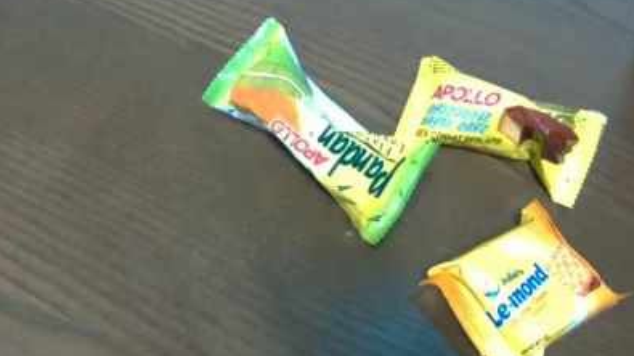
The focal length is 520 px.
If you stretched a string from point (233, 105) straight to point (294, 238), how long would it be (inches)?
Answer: 3.2 inches.
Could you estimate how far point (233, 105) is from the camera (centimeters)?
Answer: 27.7 centimeters.
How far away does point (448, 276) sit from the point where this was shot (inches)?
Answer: 9.0 inches.
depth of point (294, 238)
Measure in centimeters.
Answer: 24.5 centimeters.
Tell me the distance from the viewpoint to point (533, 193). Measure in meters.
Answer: 0.299 meters.
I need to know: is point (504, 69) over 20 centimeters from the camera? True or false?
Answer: True.
